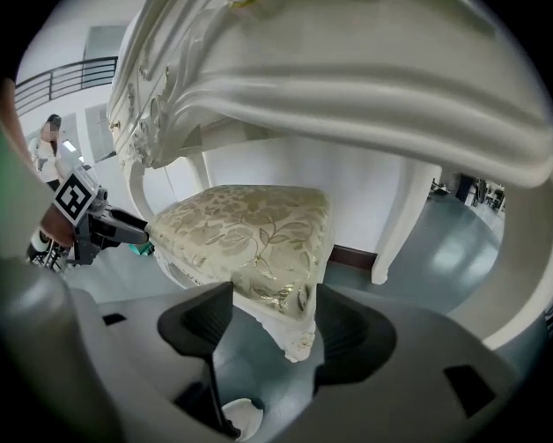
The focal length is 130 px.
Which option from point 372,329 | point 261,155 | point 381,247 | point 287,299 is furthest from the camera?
point 261,155

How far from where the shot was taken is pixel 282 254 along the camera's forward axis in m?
0.10

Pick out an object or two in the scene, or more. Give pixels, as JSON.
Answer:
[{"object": "balcony railing", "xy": [70, 77]}]

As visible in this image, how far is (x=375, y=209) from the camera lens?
0.40 meters

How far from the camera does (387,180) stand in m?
0.34

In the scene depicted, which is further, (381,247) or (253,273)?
(381,247)

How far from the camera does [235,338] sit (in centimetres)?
36.6

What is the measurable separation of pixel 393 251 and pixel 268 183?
534 millimetres

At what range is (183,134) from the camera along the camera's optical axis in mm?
125

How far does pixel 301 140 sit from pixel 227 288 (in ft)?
1.57

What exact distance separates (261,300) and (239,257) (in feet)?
0.13

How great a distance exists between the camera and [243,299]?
0.09m

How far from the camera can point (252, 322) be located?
0.41 metres

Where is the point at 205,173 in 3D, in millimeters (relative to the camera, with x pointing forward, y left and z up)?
(675, 401, 276)

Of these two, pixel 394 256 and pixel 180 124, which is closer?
pixel 180 124

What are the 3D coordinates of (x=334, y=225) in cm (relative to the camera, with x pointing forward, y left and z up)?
(51.2, -23.3, -1.4)

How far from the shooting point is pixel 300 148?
429 millimetres

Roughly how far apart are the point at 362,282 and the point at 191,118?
2.213ft
